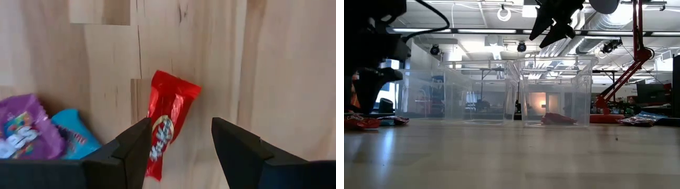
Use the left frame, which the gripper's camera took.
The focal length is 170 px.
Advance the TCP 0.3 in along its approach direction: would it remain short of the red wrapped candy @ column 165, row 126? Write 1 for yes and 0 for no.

1

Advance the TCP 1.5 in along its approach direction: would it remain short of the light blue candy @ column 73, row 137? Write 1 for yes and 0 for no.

0

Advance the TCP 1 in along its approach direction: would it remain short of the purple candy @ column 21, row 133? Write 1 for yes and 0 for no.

0

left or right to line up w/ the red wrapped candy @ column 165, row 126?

left

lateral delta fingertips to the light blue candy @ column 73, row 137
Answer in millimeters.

left by 86

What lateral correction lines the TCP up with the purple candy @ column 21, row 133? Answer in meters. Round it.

left by 0.12

